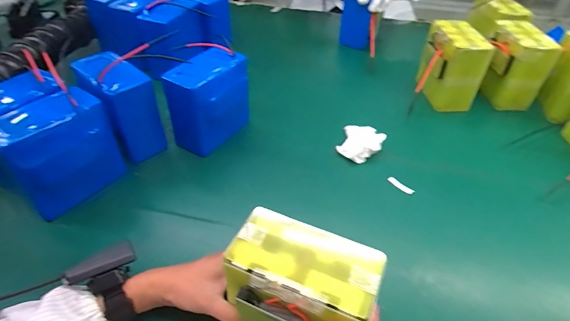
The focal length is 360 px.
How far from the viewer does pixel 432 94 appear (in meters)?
0.755

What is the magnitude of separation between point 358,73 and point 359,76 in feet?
0.035

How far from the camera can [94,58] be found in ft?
2.022

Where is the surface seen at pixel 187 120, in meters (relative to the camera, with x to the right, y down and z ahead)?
(-0.171, -0.070, 0.625)

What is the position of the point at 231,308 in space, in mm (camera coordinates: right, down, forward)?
(-57, 157, 377)

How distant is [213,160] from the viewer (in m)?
0.652

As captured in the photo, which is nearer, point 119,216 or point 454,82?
point 119,216

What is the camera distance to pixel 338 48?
1.061 metres

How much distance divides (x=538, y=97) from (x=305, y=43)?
2.268 ft

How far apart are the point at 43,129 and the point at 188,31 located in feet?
1.414

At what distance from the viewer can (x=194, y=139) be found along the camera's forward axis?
2.145ft

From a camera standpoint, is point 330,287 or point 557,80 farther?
point 557,80

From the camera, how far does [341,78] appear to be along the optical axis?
3.433 feet

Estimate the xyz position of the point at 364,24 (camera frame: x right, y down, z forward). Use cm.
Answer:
(20.3, -34.6, 90.7)

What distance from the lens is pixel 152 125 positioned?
613 millimetres

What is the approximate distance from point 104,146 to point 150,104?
99 mm

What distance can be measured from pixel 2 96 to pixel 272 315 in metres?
0.499

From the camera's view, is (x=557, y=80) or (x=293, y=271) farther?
(x=557, y=80)

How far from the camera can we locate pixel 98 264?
0.391 meters

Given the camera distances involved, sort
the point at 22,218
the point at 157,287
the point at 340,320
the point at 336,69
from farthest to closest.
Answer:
the point at 336,69, the point at 22,218, the point at 157,287, the point at 340,320

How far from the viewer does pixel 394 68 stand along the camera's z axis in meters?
1.002

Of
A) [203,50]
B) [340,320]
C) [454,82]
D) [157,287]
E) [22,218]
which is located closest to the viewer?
[340,320]

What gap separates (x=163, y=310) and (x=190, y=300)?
0.176 feet
